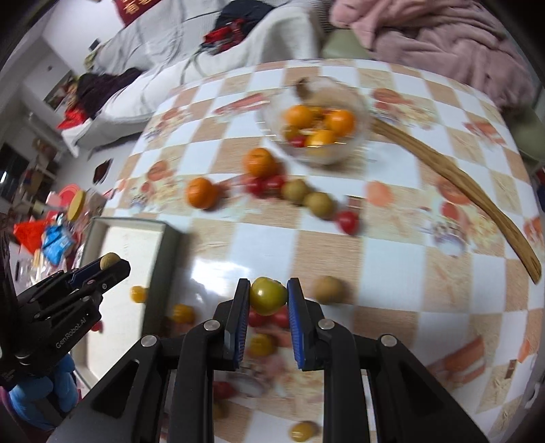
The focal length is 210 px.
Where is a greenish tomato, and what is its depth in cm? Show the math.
Location: (268, 295)
Opposite edges: (268, 277), (268, 316)
Span in the image = 316 - 277 = 39 px
True span ~ 2.2 cm
Distance = focal length * true span / span in the image = 210 * 2.2 / 39 = 11.8 cm
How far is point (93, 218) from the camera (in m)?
0.29
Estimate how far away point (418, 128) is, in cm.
20.5
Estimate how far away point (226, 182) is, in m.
0.26
